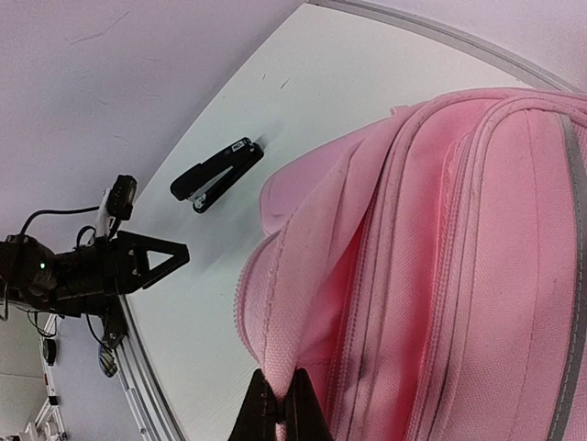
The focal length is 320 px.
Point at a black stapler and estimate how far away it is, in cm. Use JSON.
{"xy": [217, 174], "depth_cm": 48.2}
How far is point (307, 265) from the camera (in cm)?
9.4
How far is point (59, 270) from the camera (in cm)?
29.0
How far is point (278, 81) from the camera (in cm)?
52.5
